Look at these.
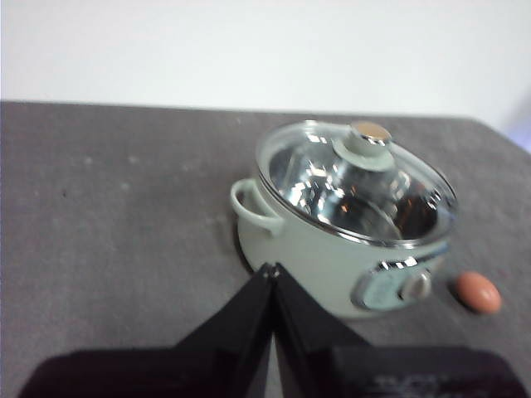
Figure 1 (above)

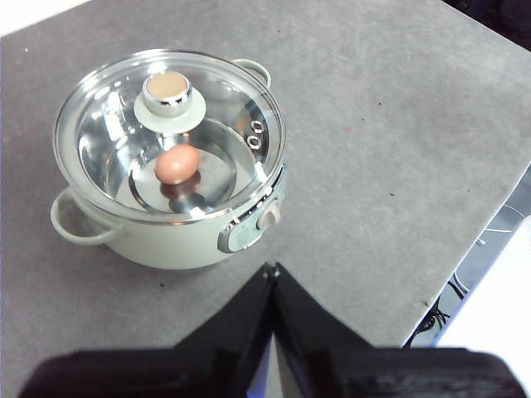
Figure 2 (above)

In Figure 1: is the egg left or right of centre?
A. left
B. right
B.
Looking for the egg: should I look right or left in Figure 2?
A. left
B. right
A.
